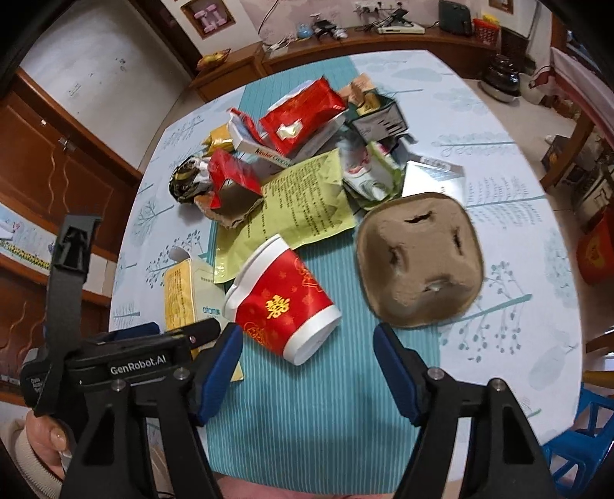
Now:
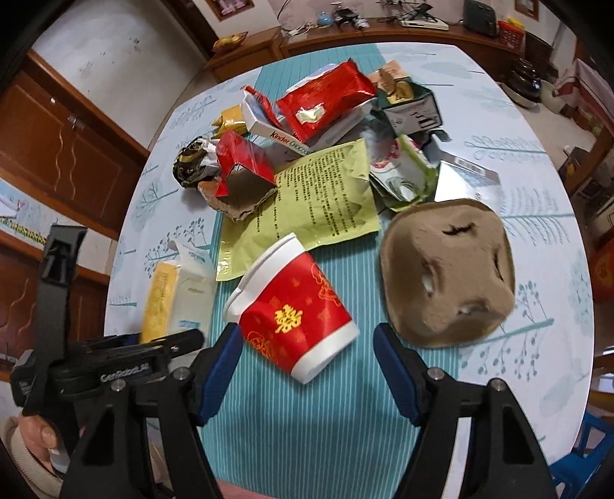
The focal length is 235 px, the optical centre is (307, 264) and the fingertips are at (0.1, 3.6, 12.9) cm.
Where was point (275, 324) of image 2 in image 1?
[267, 311]
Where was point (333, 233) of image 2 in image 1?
[314, 233]
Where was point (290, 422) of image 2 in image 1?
[288, 411]
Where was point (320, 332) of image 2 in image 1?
[305, 314]
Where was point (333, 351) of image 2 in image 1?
[317, 329]
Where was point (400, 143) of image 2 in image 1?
[370, 150]
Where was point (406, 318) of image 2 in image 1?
[384, 302]
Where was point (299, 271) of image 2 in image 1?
[284, 265]
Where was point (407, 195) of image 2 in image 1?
[379, 195]
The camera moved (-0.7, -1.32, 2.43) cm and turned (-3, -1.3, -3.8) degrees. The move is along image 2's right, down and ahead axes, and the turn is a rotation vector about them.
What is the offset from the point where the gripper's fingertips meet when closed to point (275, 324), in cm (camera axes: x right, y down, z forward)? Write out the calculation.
Same point in image 1: (267, 311)
Lens distortion: small
Without the rotation = (267, 311) rotated by (3, 1.3, 3.8) degrees = (270, 296)
Shift in y = 296 - 324 = -28 px
Pixels from centre = 296 - 264 = 32 px
Depth = (focal length × move down - pixels from centre × move ahead) / shift = (235 × (-1.32) - 32 × 2.43) / (-28) = (-310.2 - 77.76) / (-28) = -387.96 / (-28) = 13.9 cm
Right of the camera = (x - centre x) × depth / focal length = (275 - 307) × 13.9 / 235 = -1.9 cm
Down from the camera = (y - centre y) × depth / focal length = (324 - 264) × 13.9 / 235 = 3.5 cm
From the fingertips = (right, down, depth) - fingertips = (-1.9, 3.5, 13.9) - (0.1, 3.6, 12.9) = (-2.0, -0.1, 1.0) cm
Between the fingers? maybe
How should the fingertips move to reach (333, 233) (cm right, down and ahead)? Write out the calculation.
Same point in image 1: (314, 233)
Lens distortion: small
Without the rotation = (314, 233) rotated by (3, 1.3, 3.8) degrees = (322, 221)
Shift in y = 221 - 233 = -12 px
Pixels from centre = 221 - 264 = -43 px
Depth = (focal length × move down - pixels from centre × move ahead) / shift = (235 × (-1.32) - (-43) × 2.43) / (-12) = (-310.2 - (-104.49)) / (-12) = -205.71 / (-12) = 17.1 cm
Right of the camera = (x - centre x) × depth / focal length = (333 - 307) × 17.1 / 235 = 1.9 cm
Down from the camera = (y - centre y) × depth / focal length = (233 - 264) × 17.1 / 235 = -2.3 cm
From the fingertips = (right, down, depth) - fingertips = (1.9, -2.3, 17.1) - (0.1, 3.6, 12.9) = (1.8, -5.9, 4.2) cm
Between the fingers? no
